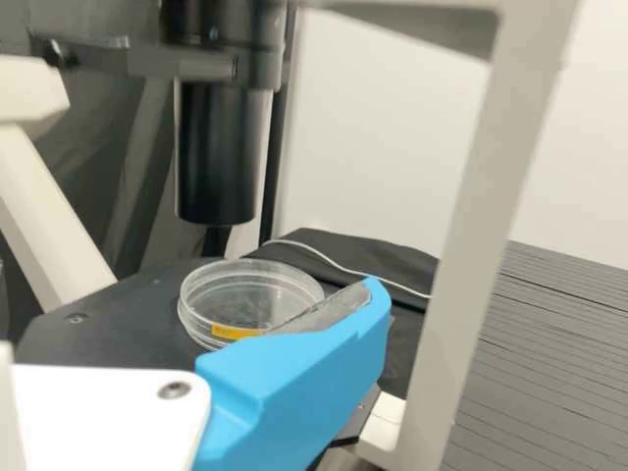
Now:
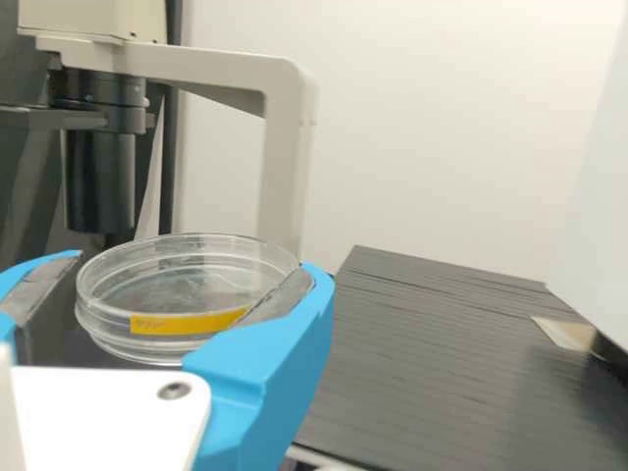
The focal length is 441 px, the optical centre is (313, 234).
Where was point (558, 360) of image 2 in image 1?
out of view
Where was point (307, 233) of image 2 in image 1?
[428, 218]
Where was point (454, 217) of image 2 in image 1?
[624, 210]
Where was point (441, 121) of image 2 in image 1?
[618, 87]
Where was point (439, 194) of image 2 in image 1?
[606, 181]
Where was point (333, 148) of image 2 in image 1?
[469, 119]
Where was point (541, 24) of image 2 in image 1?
out of view
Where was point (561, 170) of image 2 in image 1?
out of view
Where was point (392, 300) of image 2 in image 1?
[569, 325]
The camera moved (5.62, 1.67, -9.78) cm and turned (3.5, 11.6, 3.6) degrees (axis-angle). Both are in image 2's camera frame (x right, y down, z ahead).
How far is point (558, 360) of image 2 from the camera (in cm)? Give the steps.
In image 1: out of view, so can't triangulate
Depth by eye: about 43.8 cm
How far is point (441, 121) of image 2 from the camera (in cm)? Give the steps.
In image 1: (618, 87)
Lens distortion: small
With the camera's turn undone = (618, 87) rotated by (-3.5, -11.6, -3.6) degrees = (489, 116)
Shift in x = 489 - 441 = 48 px
Pixels from centre = 489 - 313 = 176 px
Depth = (focal length * move right - pixels from centre * move ahead) / shift = (441 * 5.62 - 176 * (-9.78)) / 48 = (2478.42 - (-1721.28)) / 48 = 4199.7 / 48 = 87.5 cm
